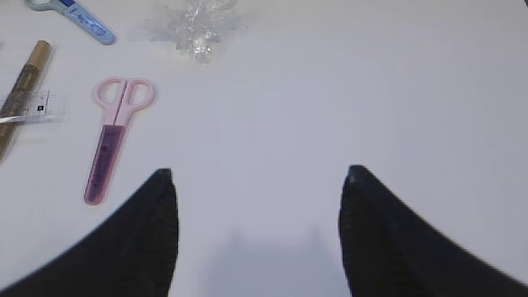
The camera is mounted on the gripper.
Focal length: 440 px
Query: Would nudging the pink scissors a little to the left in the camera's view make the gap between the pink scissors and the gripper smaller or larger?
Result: larger
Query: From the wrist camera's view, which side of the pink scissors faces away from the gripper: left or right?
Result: left
